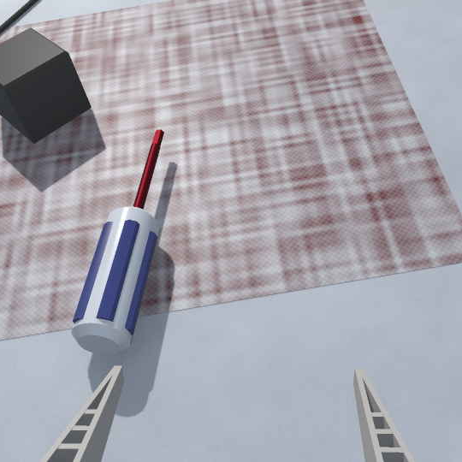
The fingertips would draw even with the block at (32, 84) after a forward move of 0.139 m.
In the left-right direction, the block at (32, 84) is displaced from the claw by 0.105 m to the left.
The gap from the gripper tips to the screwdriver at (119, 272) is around 0.064 m.
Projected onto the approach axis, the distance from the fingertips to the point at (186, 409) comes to 0.013 m.
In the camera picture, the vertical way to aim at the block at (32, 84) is up.
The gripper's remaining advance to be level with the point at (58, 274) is 0.069 m.
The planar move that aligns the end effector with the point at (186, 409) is 0.019 m to the left and 0.026 m down.
